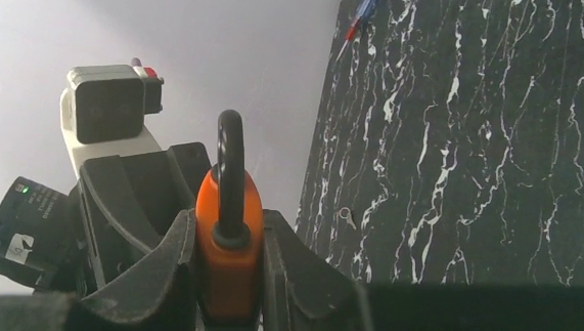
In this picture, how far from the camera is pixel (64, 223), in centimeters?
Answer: ~28.6 cm
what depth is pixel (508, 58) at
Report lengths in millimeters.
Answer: ~428 mm
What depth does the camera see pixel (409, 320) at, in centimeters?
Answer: ~3.6 cm
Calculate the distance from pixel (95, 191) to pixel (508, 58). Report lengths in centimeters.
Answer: ~38.0 cm
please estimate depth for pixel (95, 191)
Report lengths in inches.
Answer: ~8.6 in
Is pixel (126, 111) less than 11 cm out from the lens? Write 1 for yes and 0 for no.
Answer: 0
